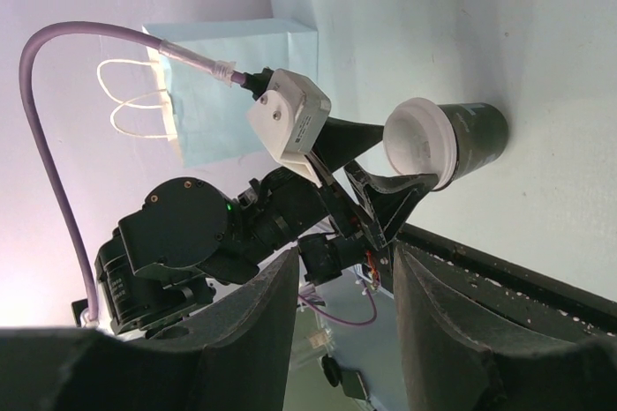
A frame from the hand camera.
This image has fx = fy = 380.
What's the approach distance from the fingertips to the white lid seen at <419, 145>? Answer in centimeters.
19.5cm
How far should you strafe to line up with the white lid seen at <419, 145>? Answer in centimeters.
right: 6.9cm
